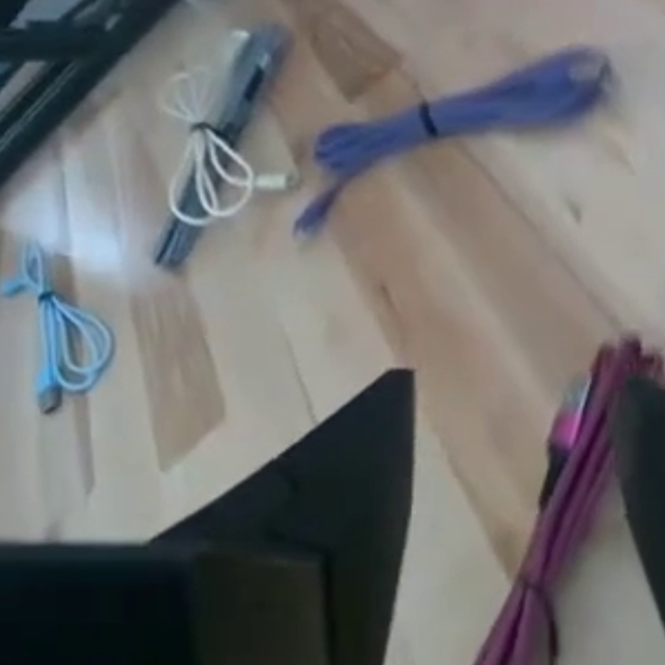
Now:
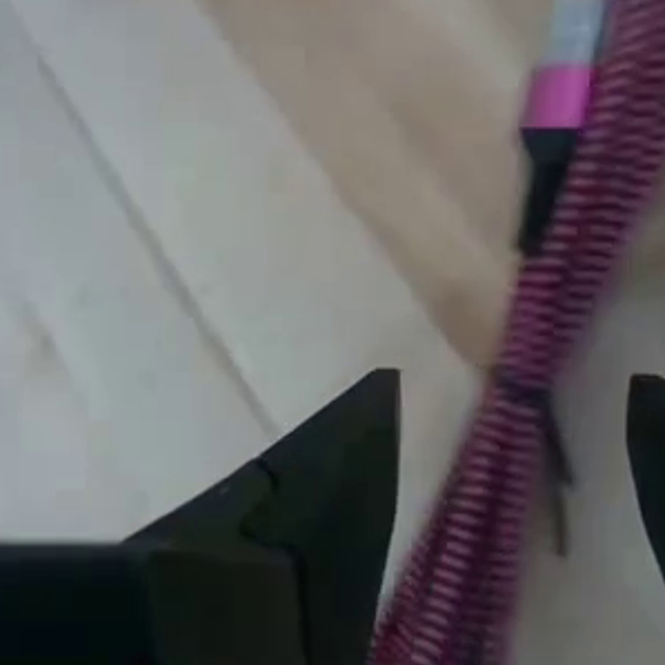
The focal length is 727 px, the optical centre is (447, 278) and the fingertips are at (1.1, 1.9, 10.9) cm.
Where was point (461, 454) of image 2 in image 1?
[494, 627]
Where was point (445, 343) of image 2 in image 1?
[497, 561]
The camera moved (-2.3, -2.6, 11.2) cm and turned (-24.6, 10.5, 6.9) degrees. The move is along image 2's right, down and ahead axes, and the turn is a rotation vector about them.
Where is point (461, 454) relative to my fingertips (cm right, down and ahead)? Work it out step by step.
Match in image 1: (494, 627)
Lens distortion: small
Without the rotation = (494, 627) rotated by (24.6, -10.5, -6.9) degrees = (380, 292)
Disparity in y = 292 - 454 = -162 px
Pixels from centre = 292 - 278 = 14 px
Depth = (focal length · move down - pixels from centre · move ahead) / disparity = (727 · (-2.6) - 14 · 11.2) / (-162) = (-1890.2 - 156.8) / (-162) = -2047 / (-162) = 12.6 cm
Right of the camera = (x - centre x) · depth / focal length = (461 - 447) · 12.6 / 727 = 0.2 cm
Down from the camera = (y - centre y) · depth / focal length = (454 - 278) · 12.6 / 727 = 3.1 cm
From the fingertips = (right, down, depth) - fingertips = (0.2, 3.1, 12.6) - (1.1, 1.9, 10.9) = (-0.9, 1.2, 1.7) cm
Would the fingertips close on that exact spot? maybe
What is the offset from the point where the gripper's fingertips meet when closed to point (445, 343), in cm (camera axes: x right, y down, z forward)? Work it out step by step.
Match in image 1: (497, 561)
Lens distortion: small
Without the rotation = (497, 561) rotated by (24.6, -10.5, -6.9) degrees = (376, 236)
Disparity in y = 236 - 343 = -107 px
Pixels from centre = 236 - 278 = -42 px
Depth = (focal length · move down - pixels from centre · move ahead) / disparity = (727 · (-2.6) - (-42) · 11.2) / (-107) = (-1890.2 - (-470.4)) / (-107) = -1419.8 / (-107) = 13.3 cm
Right of the camera = (x - centre x) · depth / focal length = (445 - 447) · 13.3 / 727 = 0.0 cm
Down from the camera = (y - centre y) · depth / focal length = (343 - 278) · 13.3 / 727 = 1.2 cm
From the fingertips = (right, down, depth) - fingertips = (0.0, 1.2, 13.3) - (1.1, 1.9, 10.9) = (-1.1, -0.7, 2.4) cm
Would the fingertips close on that exact spot? no
